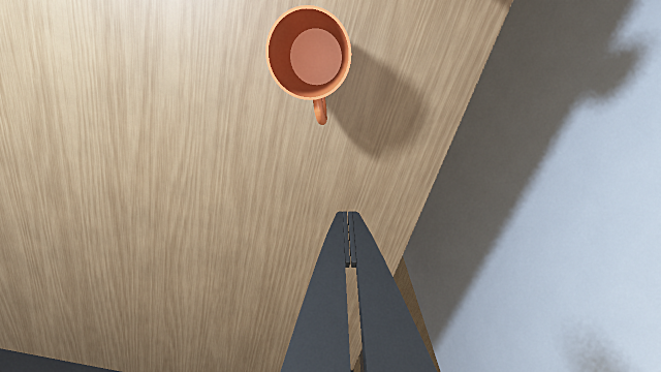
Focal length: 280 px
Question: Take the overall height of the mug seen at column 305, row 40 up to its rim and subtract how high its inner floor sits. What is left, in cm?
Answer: 8.8 cm

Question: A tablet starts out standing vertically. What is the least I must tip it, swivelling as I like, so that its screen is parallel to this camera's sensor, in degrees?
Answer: 67°

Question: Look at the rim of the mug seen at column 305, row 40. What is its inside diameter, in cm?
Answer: 7.5 cm

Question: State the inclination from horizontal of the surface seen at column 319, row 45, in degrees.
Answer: 0°

